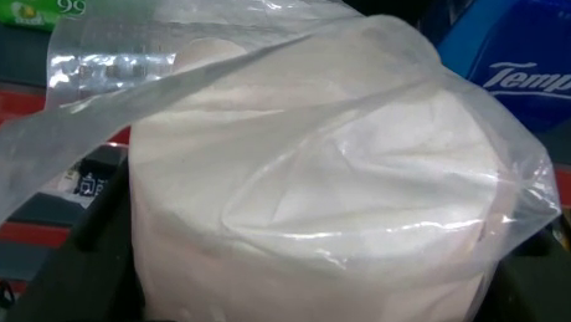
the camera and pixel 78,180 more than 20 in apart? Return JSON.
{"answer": true}
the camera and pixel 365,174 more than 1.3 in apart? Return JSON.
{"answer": true}
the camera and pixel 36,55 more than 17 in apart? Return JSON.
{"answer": false}
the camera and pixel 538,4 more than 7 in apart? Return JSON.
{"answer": true}
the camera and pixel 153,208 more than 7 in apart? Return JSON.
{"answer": false}
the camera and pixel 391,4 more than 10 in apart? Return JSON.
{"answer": true}
